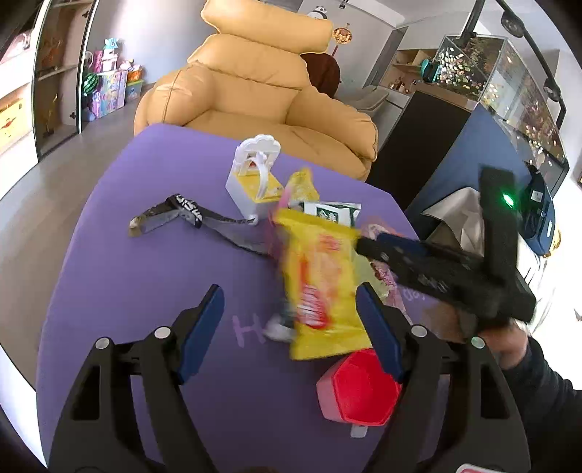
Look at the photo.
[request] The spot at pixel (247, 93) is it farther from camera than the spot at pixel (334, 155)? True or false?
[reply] True
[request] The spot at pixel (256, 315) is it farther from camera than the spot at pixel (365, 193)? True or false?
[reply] False
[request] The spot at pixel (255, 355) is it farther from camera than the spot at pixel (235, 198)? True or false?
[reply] False
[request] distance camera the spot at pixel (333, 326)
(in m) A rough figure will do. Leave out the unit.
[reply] 0.15
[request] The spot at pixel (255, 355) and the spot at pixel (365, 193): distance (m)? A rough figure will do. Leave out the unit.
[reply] 0.39
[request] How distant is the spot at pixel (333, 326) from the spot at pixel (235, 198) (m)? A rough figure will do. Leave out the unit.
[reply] 0.18
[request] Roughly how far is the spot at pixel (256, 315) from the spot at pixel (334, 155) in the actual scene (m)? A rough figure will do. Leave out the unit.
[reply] 0.58
